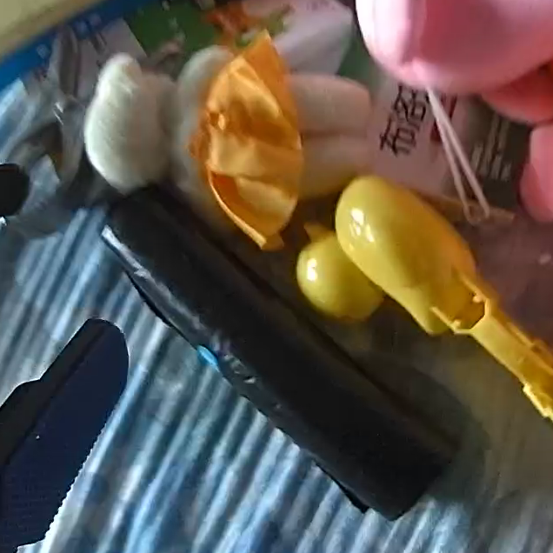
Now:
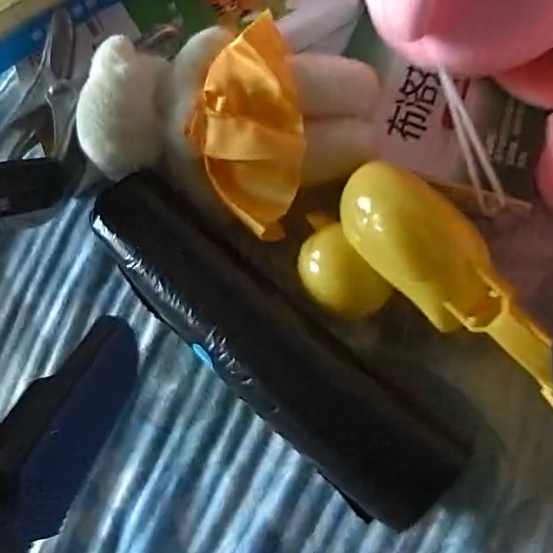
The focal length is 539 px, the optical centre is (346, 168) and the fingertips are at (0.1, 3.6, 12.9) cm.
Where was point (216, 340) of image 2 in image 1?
[221, 342]
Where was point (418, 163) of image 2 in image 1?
[408, 176]
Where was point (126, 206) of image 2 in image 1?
[134, 217]
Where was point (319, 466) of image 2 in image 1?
[318, 459]
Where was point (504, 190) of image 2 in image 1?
[489, 202]
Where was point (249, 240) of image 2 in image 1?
[250, 249]
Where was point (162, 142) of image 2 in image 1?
[167, 158]
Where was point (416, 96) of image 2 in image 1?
[407, 113]
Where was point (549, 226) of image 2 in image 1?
[530, 235]
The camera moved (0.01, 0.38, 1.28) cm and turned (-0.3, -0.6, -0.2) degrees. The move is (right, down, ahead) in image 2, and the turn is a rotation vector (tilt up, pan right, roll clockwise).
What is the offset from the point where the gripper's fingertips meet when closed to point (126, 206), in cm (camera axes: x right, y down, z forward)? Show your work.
Match in image 1: (134, 217)
Lens distortion: too large to triangulate
Depth by eye ~ 17.4 cm
Right of the camera ~ -7.6 cm
Down from the camera ~ 1.3 cm
From the fingertips = (right, down, depth) - fingertips = (-7.6, 1.3, 17.4) - (0.1, 3.6, 12.9) = (-7.7, -2.3, 4.5) cm
If I closed now, would that point be between the fingertips? no
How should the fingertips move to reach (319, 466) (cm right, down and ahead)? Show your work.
Match in image 1: (318, 459)
Lens distortion: large, but it mostly cancels out here
Corrected for the turn = (318, 459) rotated by (0.3, 0.6, 0.2) degrees = (323, 455)
Disparity in y = 455 - 466 = -11 px
Pixels from centre = 455 - 168 = 287 px
Depth = (focal length * move down - pixels from centre * move ahead) / disparity = (539 * 0.38 - 287 * 1.28) / (-11) = (204.82 - 367.36) / (-11) = -162.54 / (-11) = 14.8 cm
Right of the camera ~ -0.8 cm
Down from the camera ~ 9.2 cm
From the fingertips = (right, down, depth) - fingertips = (-0.8, 9.2, 14.8) - (0.1, 3.6, 12.9) = (-0.9, 5.6, 1.9) cm
If I closed now, would that point be between the fingertips? no
